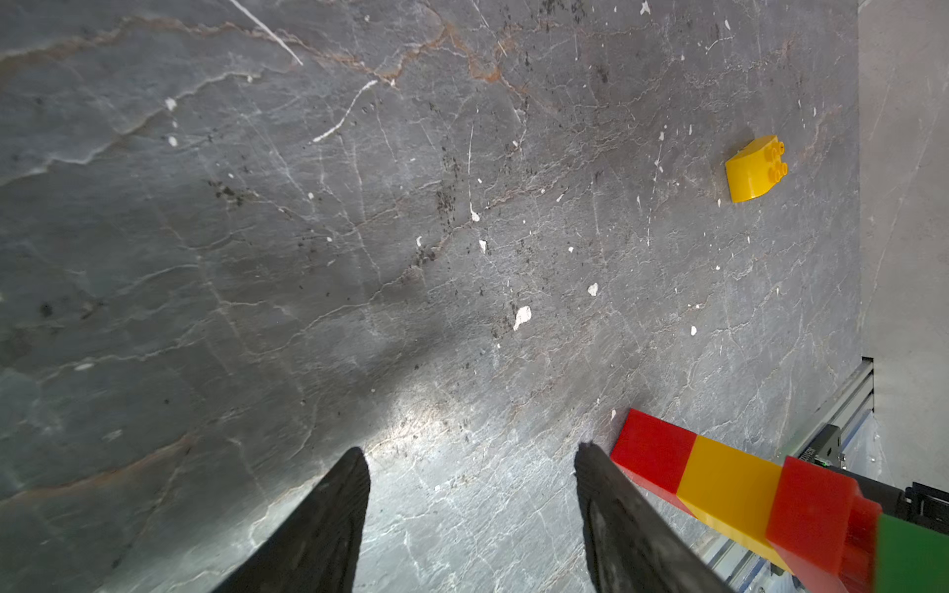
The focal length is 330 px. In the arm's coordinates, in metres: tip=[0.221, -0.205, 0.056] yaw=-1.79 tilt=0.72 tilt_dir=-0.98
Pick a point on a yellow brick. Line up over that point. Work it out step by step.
Yellow brick: pixel (729, 483)
Where the gripper would land: (417, 421)
Gap right in the picture ≈ 0.129 m
Gap up in the picture ≈ -0.034 m
Picture right, in the arm's axes = (cos(yaw), sin(yaw)) = (cos(-1.79), sin(-1.79)) = (-0.217, -0.976)
Picture up, in the arm's axes = (-sin(yaw), cos(yaw)) = (0.976, -0.217)
Move = gap right · picture right + gap up · picture up = 0.129 · (-0.217, -0.976) + (-0.034) · (0.976, -0.217) = (-0.061, -0.119) m
New position = tip + move = (0.221, -0.205) + (-0.061, -0.119) = (0.160, -0.324) m
Distance to move = √((-0.061)² + (-0.119)²) = 0.134 m
Already lined up (within 0.02 m)? 0.134 ≥ 0.02, so no
